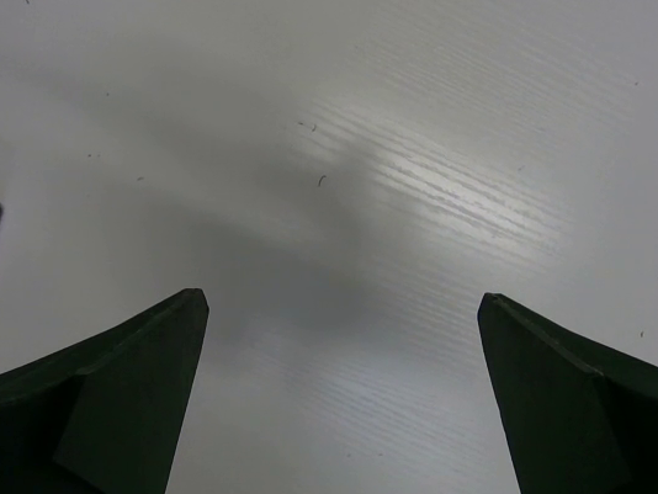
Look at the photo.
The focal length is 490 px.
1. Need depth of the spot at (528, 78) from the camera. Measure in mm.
232
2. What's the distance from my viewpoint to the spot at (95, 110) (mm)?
243
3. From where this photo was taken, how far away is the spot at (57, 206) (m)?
0.251
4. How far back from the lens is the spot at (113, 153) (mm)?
245
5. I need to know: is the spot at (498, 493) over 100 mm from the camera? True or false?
true
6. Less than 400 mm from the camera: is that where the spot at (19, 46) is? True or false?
true
